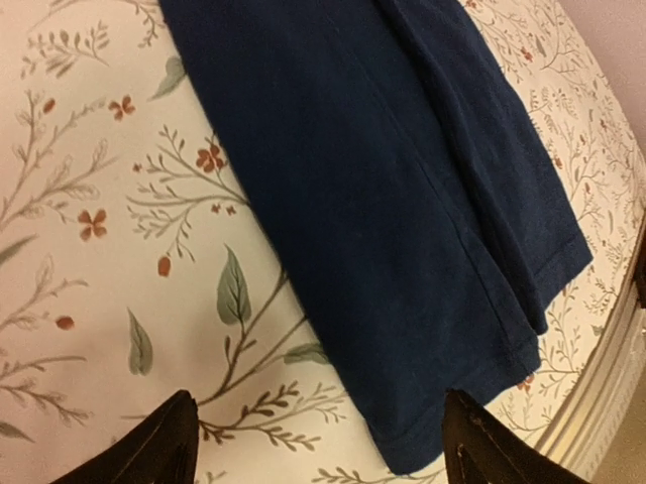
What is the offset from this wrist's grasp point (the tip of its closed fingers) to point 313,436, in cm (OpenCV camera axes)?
(-0.3, 3.7, 4.3)

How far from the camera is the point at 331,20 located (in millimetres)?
174

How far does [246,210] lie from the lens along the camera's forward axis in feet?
0.47

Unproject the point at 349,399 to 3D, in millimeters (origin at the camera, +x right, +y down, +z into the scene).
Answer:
(14, 75, 146)

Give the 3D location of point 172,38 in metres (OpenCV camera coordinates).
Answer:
(-0.075, -0.101, 0.144)

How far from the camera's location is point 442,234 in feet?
0.56

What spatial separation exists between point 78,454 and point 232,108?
16.9 cm

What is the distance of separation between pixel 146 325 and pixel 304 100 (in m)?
0.12

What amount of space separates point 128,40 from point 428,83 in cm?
17.0

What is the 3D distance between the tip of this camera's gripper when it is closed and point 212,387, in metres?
0.06

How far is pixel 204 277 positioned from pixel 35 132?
10.6cm

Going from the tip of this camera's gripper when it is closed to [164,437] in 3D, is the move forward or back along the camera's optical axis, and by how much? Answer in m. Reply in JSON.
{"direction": "back", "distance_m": 0.028}

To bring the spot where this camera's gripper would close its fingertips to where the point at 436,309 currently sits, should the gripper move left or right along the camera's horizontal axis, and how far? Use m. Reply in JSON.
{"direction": "right", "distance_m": 0.058}

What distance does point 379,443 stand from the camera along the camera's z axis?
5.59 inches

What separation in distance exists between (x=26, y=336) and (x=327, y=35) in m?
0.21

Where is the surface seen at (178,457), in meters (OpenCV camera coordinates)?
(-0.033, 0.051, 0.064)

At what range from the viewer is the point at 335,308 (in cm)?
14.7

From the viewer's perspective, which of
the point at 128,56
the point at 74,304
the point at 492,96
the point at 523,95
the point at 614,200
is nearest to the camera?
the point at 74,304

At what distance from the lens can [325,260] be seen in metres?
0.15

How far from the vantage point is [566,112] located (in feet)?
0.89

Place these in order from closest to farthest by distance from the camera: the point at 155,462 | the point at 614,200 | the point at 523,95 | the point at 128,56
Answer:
the point at 155,462
the point at 128,56
the point at 523,95
the point at 614,200

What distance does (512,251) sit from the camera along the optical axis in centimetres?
17.2

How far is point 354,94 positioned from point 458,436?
16.0cm

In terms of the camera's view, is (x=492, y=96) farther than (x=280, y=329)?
Yes

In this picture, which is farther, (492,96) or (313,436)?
(492,96)

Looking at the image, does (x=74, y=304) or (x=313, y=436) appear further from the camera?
(x=313, y=436)

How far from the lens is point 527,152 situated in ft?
0.69
